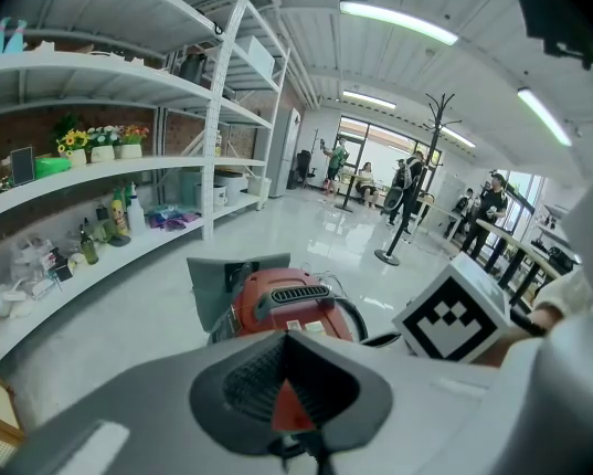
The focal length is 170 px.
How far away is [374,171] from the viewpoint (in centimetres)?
486.4

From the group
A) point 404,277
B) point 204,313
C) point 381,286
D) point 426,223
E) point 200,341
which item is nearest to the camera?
point 204,313

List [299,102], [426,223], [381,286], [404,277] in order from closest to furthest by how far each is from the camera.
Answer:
1. [381,286]
2. [404,277]
3. [299,102]
4. [426,223]

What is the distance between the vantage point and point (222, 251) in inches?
42.55

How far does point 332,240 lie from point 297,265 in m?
0.711

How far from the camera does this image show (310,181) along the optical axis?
5281mm

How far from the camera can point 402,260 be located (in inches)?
66.97

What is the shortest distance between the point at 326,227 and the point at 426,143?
498.8 centimetres

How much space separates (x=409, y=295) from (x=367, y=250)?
0.673 metres

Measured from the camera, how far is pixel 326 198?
4.145 meters

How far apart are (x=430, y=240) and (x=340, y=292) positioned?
3442mm

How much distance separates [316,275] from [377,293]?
43.5 centimetres

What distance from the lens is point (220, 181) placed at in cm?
126.5

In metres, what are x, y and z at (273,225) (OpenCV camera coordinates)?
(-0.236, -0.120, 1.705)

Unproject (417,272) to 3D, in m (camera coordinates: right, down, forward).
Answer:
(1.258, 0.330, 1.511)

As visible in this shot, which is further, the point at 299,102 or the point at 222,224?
the point at 299,102

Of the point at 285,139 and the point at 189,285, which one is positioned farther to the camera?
the point at 285,139

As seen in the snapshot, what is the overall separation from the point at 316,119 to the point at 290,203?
3645 millimetres

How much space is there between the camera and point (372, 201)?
184.41 inches

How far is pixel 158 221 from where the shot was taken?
2.728ft

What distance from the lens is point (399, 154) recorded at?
14.699 feet

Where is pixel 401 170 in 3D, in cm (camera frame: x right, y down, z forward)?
(187.1, -122.6, 270.7)

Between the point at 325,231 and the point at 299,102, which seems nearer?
the point at 325,231
